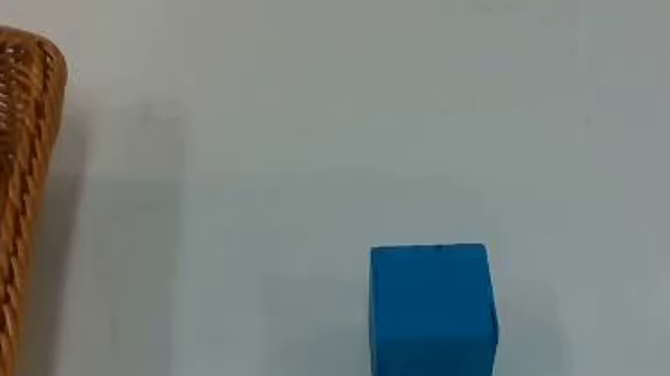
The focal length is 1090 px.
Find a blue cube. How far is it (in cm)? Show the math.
Location: (432, 324)
Edges: (369, 324), (498, 324)
Size in pixels = 498 − 369 = 129 px
Physical size ≈ 5.1 cm
Depth = focal length × physical size / size in pixels = 1090 × 5.1 / 129 = 43.1 cm
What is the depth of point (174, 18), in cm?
64.9
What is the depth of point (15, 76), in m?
0.530
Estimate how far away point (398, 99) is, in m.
0.604
